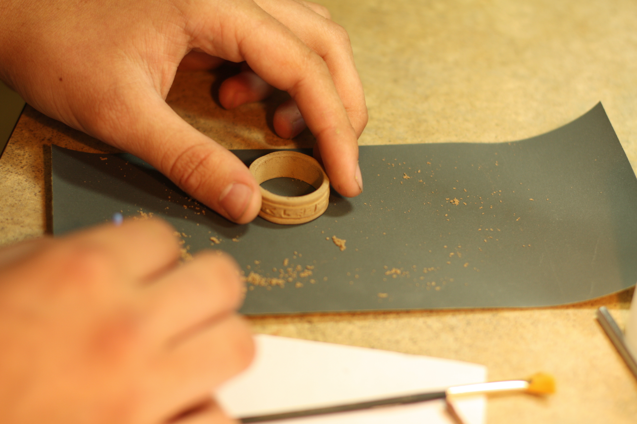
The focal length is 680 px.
Out of the clay ring at pixel 291,170 and the paintbrush, the one further from the camera is the clay ring.
